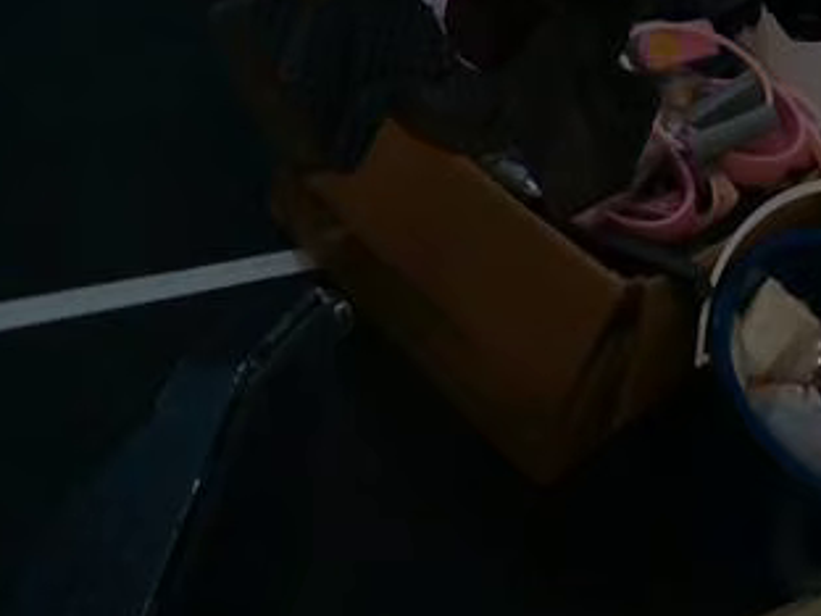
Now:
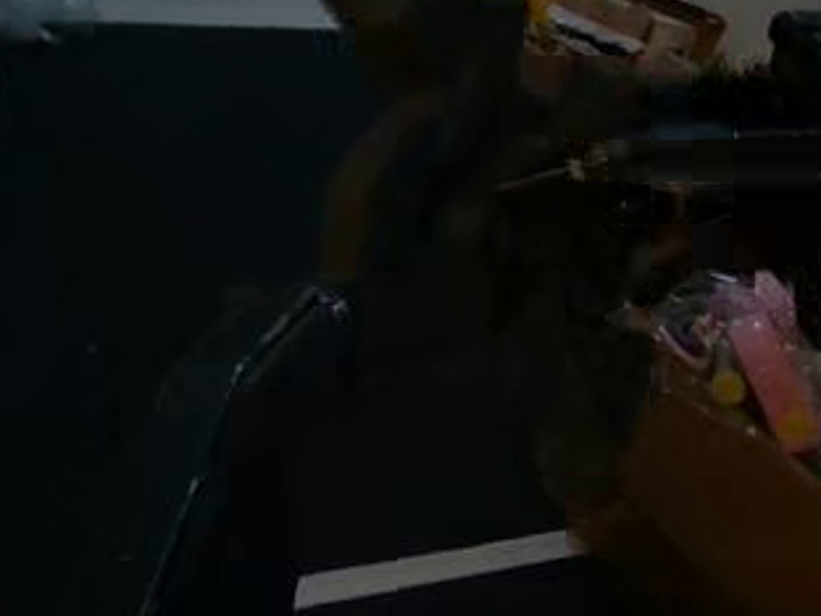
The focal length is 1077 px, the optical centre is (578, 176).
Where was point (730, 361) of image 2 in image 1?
hidden
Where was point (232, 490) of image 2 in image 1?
on the gripper
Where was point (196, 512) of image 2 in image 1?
on the gripper
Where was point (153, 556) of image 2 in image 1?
on the gripper
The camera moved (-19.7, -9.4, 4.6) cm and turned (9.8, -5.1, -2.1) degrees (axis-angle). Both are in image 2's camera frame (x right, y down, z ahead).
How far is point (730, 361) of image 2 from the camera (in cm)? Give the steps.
Same point in image 1: hidden, so can't triangulate
Depth by eye ≈ 92.2 cm
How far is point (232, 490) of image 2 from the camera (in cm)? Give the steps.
Same point in image 1: it moves with the camera, so can't triangulate
Depth by eye ≈ 7.7 cm
